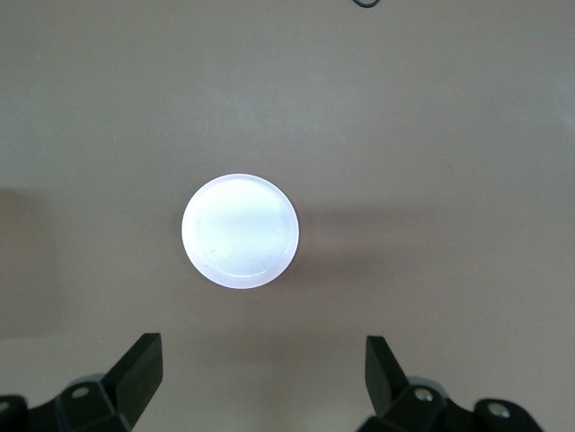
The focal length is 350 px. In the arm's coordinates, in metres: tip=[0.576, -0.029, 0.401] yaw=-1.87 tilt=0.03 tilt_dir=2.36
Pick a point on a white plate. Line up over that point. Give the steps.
White plate: pixel (240, 229)
Where the gripper would land: (283, 220)
Gap right in the picture ≈ -0.069 m
Gap up in the picture ≈ -0.013 m
Picture right, in the arm's axes = (cos(yaw), sin(yaw)) = (cos(-1.87), sin(-1.87)) = (-0.295, -0.956)
Picture up, in the arm's axes = (-sin(yaw), cos(yaw)) = (0.956, -0.295)
Move = gap right × picture right + gap up × picture up = -0.069 × (-0.295, -0.956) + (-0.013) × (0.956, -0.295) = (0.008, 0.070) m
Goal = tip + move = (0.576, -0.029) + (0.008, 0.070) = (0.584, 0.041) m
Length of the move = √(0.008² + 0.070²) = 0.070 m
Lined up already (within 0.02 m)? 0.070 ≥ 0.02, so no
